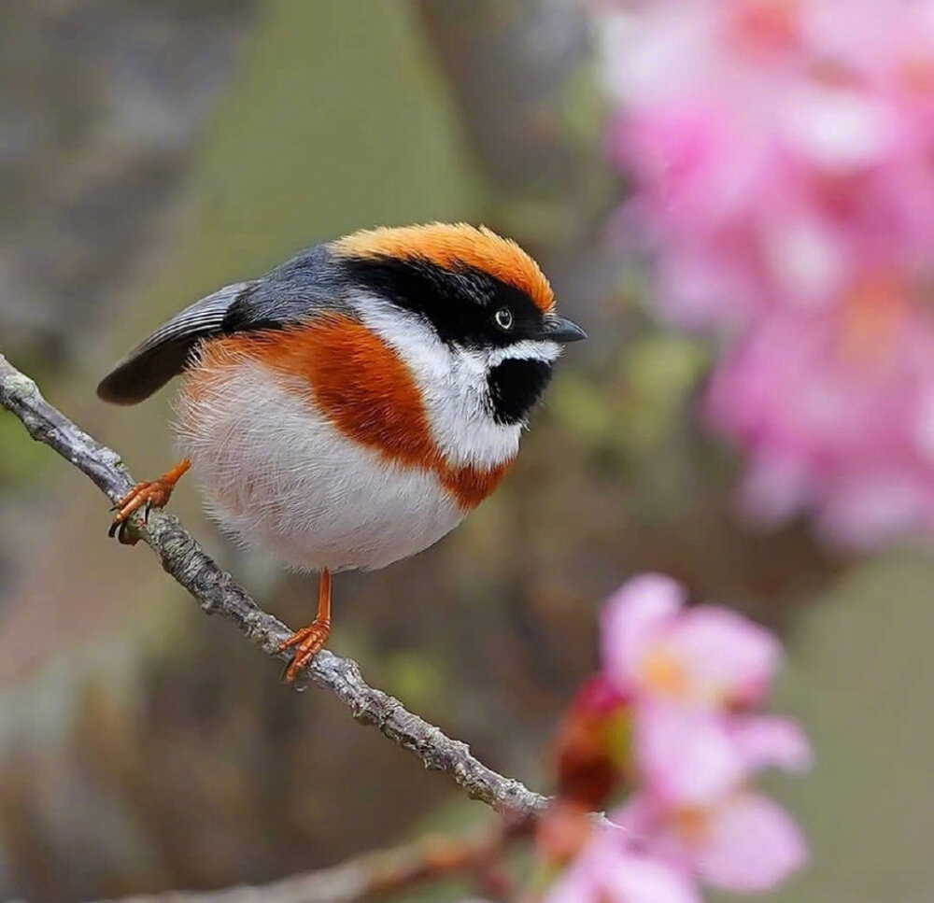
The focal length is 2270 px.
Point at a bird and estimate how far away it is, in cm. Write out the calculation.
Location: (351, 398)
Edge pixels: (112, 525), (553, 293)
Span in pixels = sqrt((553 - 112)**2 + (525 - 293)**2) = 498 px
Real span ~ 8.2 cm
Depth = focal length * real span / span in pixels = 2270 * 8.2 / 498 = 37.4 cm
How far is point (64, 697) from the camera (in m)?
0.522
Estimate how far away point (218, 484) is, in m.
0.379
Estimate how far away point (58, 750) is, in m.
0.515
